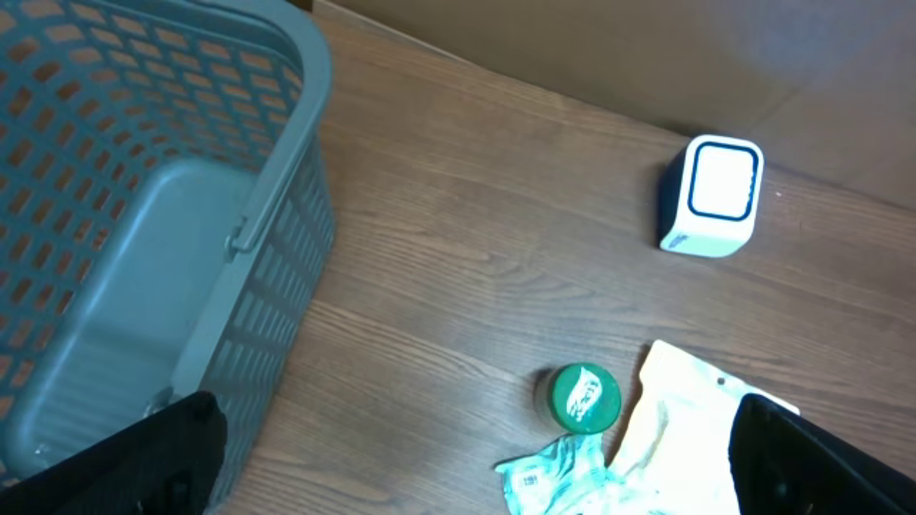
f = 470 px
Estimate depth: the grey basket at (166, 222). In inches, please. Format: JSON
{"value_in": 21.0}

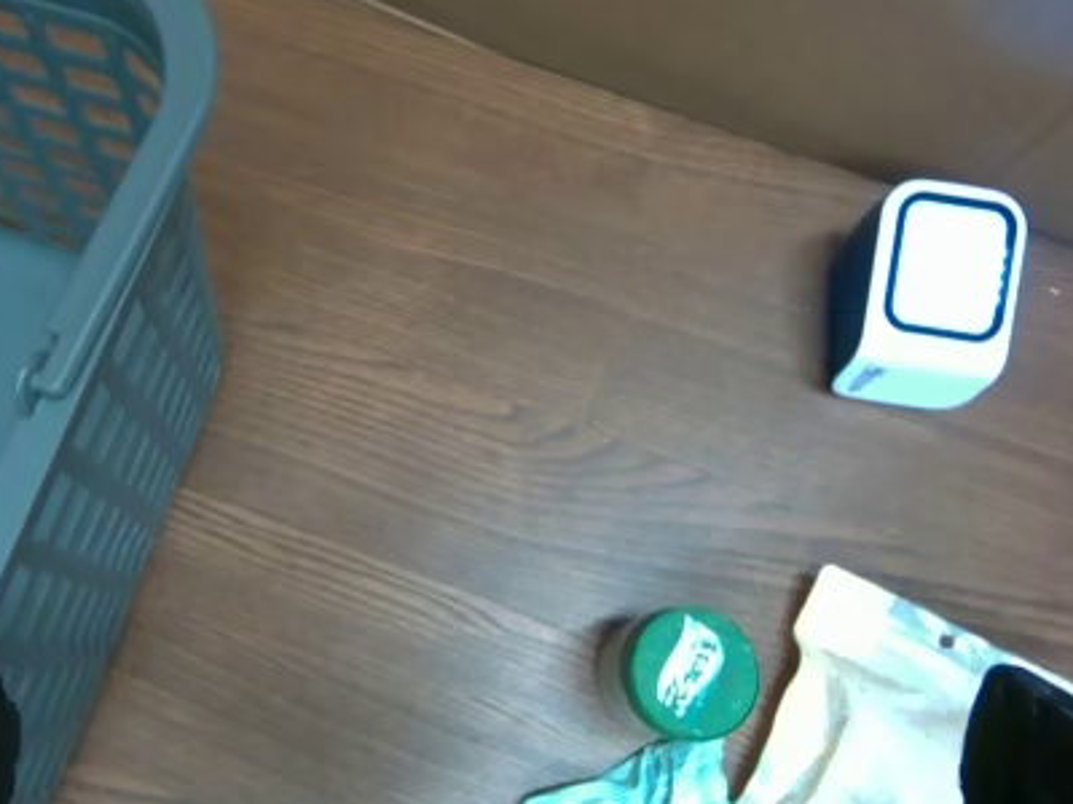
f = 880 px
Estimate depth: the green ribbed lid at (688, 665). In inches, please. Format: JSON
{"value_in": 17.1}

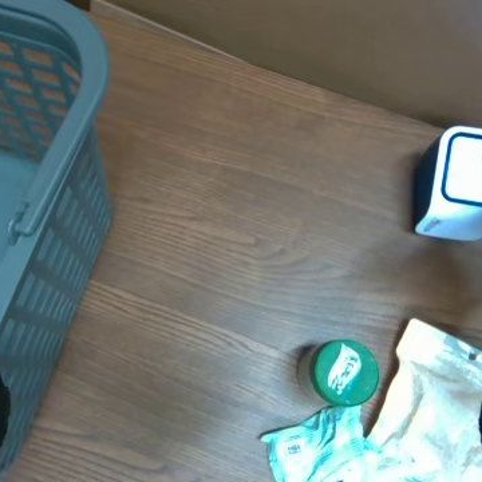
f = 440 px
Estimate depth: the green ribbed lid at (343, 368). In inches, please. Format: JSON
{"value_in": 17.1}

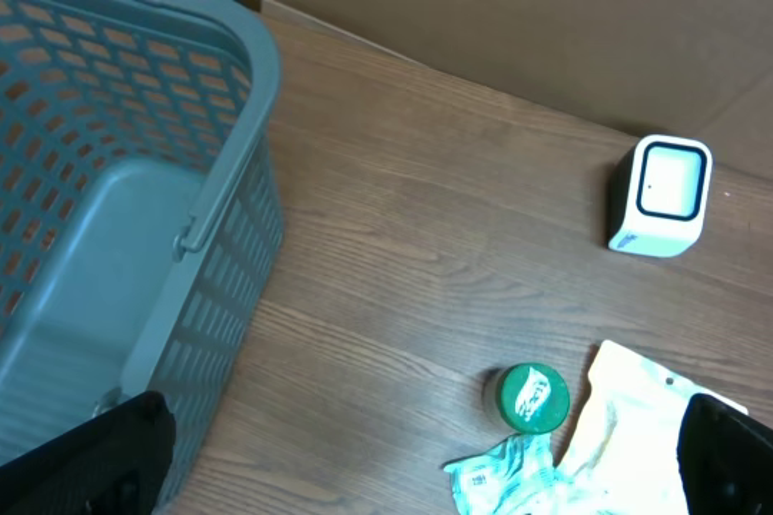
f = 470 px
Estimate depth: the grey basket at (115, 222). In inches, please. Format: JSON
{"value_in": 21.0}

